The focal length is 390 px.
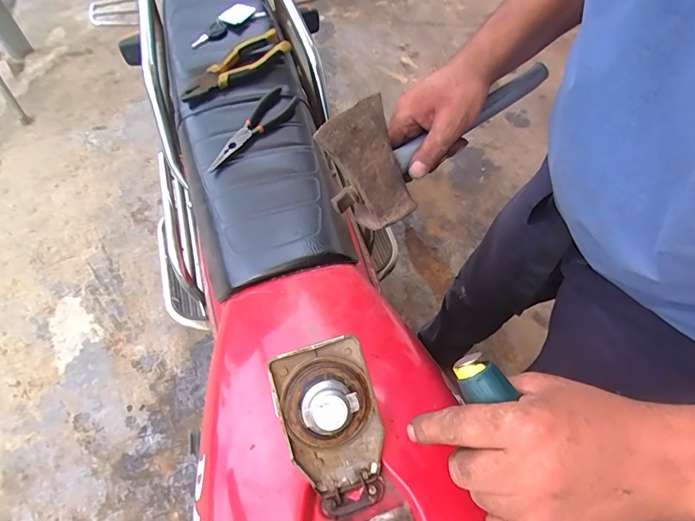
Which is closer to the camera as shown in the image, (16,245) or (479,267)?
(479,267)

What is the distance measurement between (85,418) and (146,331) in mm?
287

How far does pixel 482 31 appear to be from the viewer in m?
0.388

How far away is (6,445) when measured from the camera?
1116 mm

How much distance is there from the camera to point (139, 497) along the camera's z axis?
3.436 feet

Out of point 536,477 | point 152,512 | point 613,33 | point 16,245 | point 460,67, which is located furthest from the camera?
point 16,245

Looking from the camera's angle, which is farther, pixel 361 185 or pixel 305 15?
pixel 305 15

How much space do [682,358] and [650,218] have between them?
321 mm

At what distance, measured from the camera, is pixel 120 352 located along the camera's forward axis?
1266mm

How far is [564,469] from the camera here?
0.691 ft

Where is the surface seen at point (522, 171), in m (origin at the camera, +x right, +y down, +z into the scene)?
(0.749, -0.381, 1.688)

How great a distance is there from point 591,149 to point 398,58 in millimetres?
2230

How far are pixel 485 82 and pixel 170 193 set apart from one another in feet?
2.176

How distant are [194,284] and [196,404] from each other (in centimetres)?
59.8

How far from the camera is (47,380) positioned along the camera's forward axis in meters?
1.214

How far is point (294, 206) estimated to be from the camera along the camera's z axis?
55.9 centimetres

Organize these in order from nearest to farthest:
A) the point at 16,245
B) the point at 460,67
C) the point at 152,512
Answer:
the point at 460,67 < the point at 152,512 < the point at 16,245

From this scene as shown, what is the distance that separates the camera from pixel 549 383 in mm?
259

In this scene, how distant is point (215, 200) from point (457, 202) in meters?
1.221

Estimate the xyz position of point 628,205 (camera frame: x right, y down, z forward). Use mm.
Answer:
(198, -39, 279)

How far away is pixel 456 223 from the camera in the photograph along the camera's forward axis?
61.86 inches

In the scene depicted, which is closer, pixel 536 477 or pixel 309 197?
pixel 536 477

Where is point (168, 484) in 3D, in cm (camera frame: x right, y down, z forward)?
(-49.0, 61.3, 107.4)
